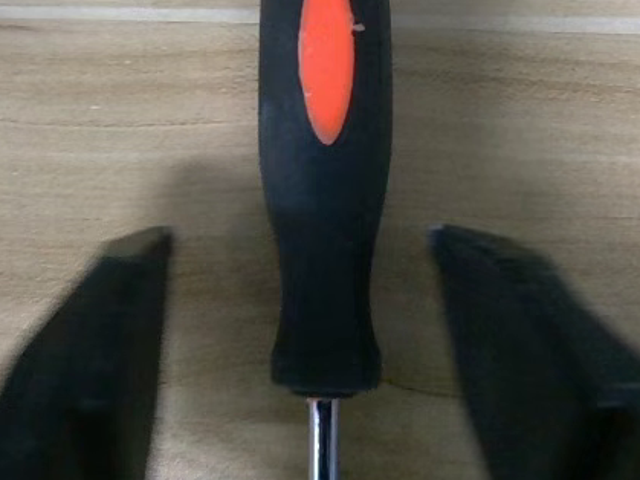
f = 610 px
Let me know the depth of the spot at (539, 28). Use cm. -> ~13.6 cm
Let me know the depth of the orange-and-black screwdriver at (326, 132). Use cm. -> ~10.3 cm
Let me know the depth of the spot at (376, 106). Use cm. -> ~10.7 cm
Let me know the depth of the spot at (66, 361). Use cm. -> ~6.7 cm
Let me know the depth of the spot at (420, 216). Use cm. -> ~12.4 cm
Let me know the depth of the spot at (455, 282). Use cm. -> ~10.6 cm
